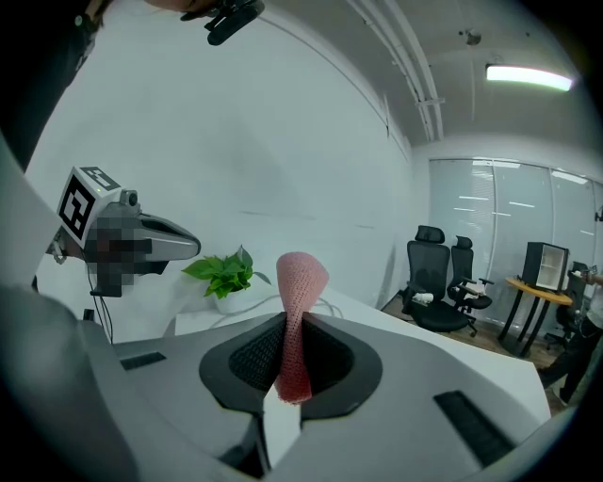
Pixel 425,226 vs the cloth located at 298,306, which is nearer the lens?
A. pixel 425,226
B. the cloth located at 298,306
B. the cloth located at 298,306

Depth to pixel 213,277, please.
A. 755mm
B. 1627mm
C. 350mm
C. 350mm

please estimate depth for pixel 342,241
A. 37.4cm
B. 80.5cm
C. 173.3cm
B. 80.5cm

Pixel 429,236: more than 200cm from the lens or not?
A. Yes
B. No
B. No

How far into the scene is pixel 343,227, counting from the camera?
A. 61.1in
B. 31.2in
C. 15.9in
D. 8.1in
B. 31.2in

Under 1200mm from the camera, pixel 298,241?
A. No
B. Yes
B. Yes

